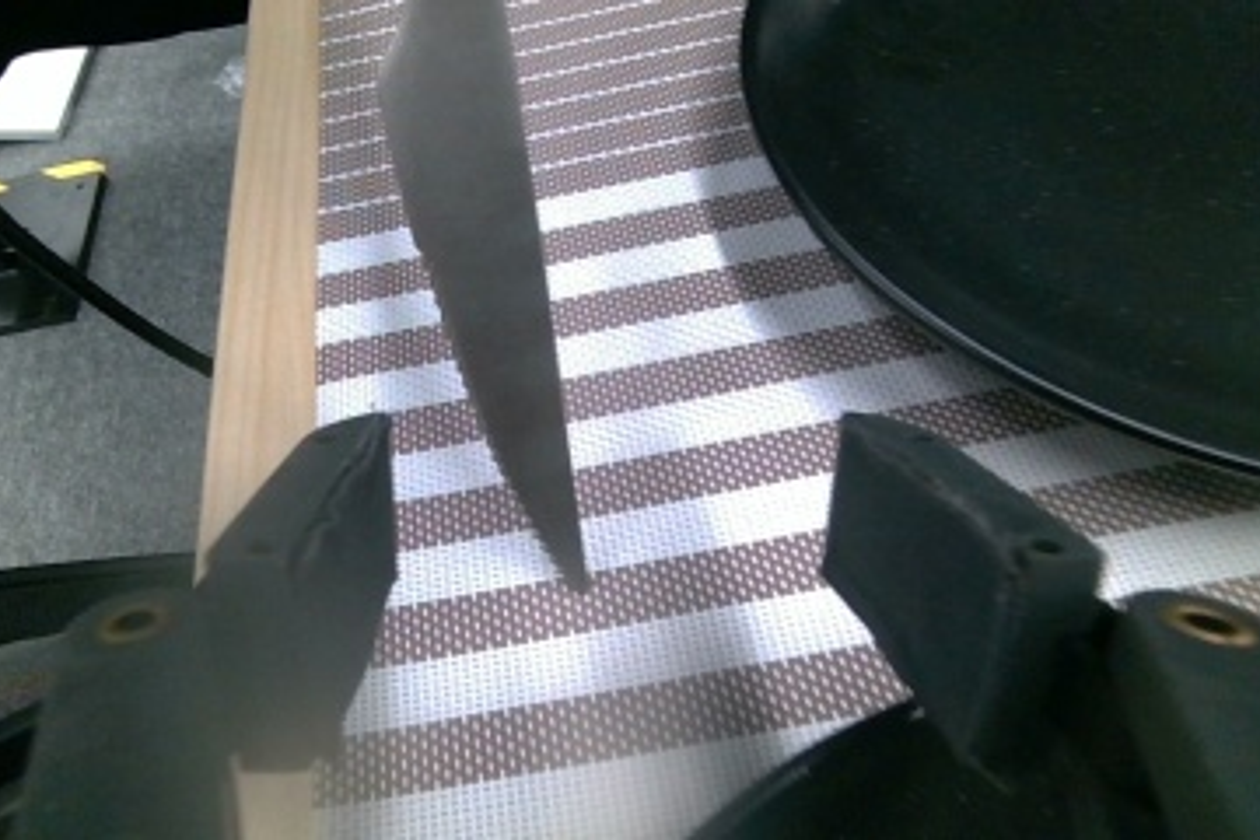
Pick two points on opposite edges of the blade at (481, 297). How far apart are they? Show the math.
Real span ≈ 1.7 cm
Edges: (440, 304), (547, 288)
Apparent span = √((547 - 440)² + (304 - 288)²) = 108 px
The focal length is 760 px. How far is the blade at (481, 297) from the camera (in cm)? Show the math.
Depth = focal length × real span / apparent span = 760 × 1.7 / 108 = 12.0 cm
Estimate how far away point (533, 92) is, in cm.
22.2
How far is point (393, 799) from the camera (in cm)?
13.4
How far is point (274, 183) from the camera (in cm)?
21.9
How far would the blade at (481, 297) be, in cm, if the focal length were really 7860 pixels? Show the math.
Depth = focal length × real span / apparent span = 7860 × 1.7 / 108 = 123.7 cm
